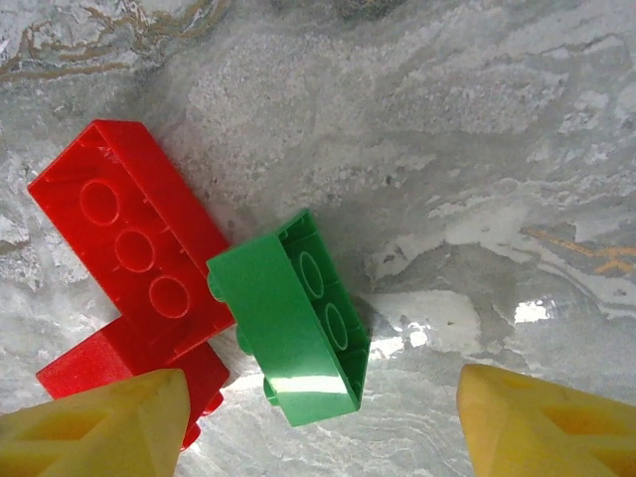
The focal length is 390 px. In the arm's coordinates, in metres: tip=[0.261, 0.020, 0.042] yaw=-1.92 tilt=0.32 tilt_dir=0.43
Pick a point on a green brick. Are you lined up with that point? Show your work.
Green brick: at (301, 328)
Going straight down, the gripper lands at: (323, 385)
Error right in the image ≈ -0.005 m
Error up in the image ≈ 0.015 m
Image right, in the arm's axes = (cos(yaw), sin(yaw)) = (cos(-1.92), sin(-1.92)) = (-0.342, -0.940)
Image up, in the arm's axes = (-sin(yaw), cos(yaw)) = (0.940, -0.342)
Move = error right * image right + error up * image up = -0.005 * (-0.342, -0.940) + 0.015 * (0.940, -0.342) = (0.016, 0.000) m
Target = tip + move = (0.261, 0.020) + (0.016, 0.000) = (0.277, 0.020) m
Distance to move = sqrt(0.016^2 + 0.000^2) = 0.016 m
Lined up (within 0.02 m)? 0.016 < 0.02, so yes
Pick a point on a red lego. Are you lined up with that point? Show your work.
Red lego: at (113, 194)
Going straight down, the gripper lands at: (323, 385)
Error right in the image ≈ -0.058 m
Error up in the image ≈ 0.045 m
Image right, in the arm's axes = (cos(yaw), sin(yaw)) = (cos(-1.92), sin(-1.92)) = (-0.342, -0.940)
Image up, in the arm's axes = (-sin(yaw), cos(yaw)) = (0.940, -0.342)
Move = error right * image right + error up * image up = -0.058 * (-0.342, -0.940) + 0.045 * (0.940, -0.342) = (0.062, 0.039) m
Target = tip + move = (0.261, 0.020) + (0.062, 0.039) = (0.323, 0.059) m
Distance to move = sqrt(0.062^2 + 0.039^2) = 0.073 m
Lined up (within 0.02 m)? 0.073 >= 0.02, so no
